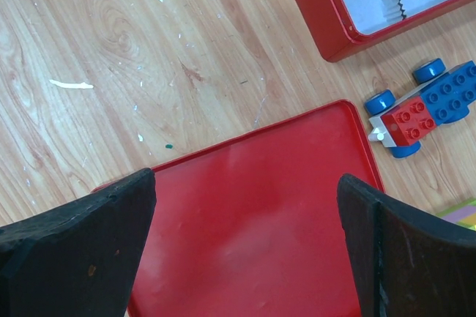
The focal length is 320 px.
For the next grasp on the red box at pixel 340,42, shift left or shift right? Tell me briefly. That's right.
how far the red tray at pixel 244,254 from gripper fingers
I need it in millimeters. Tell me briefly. approx 156 mm
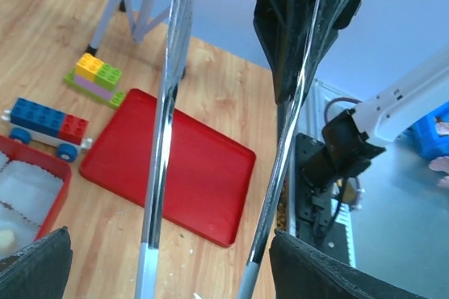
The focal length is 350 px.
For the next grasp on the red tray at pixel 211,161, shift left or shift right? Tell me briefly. That's right.
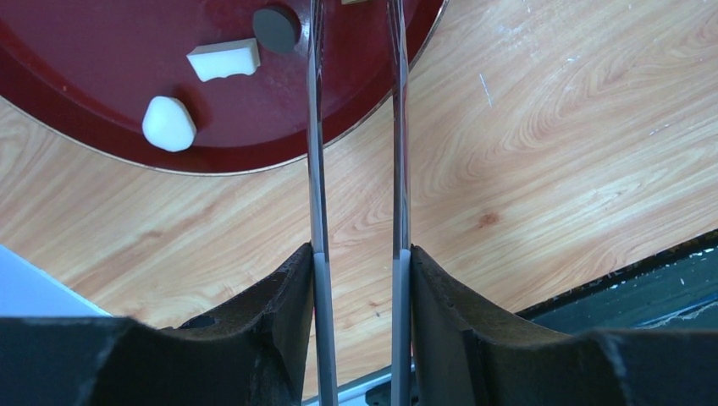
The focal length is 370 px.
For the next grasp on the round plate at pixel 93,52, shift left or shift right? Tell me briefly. That's left.
